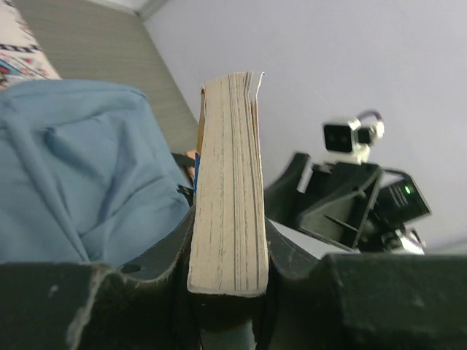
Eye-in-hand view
The camera sees the book located at (x=229, y=264) at a depth of 7.9 centimeters.
The estimated width of the book located at (x=229, y=264) is 2.3 centimeters.
